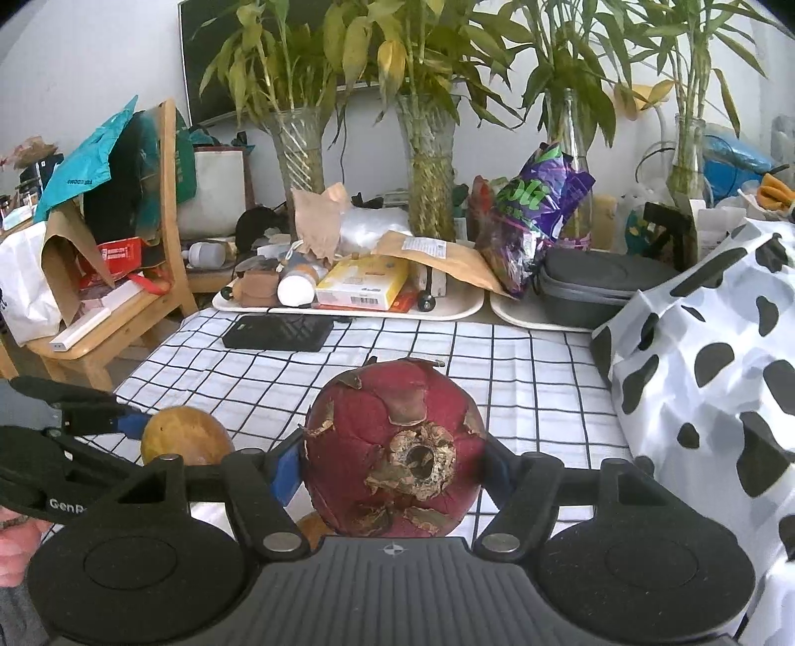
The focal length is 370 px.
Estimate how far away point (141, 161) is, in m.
0.755
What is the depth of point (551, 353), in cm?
39.9
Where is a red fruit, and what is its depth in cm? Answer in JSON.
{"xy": [396, 440], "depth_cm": 10.2}
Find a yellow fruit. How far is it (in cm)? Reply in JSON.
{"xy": [186, 431], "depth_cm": 17.6}
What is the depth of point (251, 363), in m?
0.432
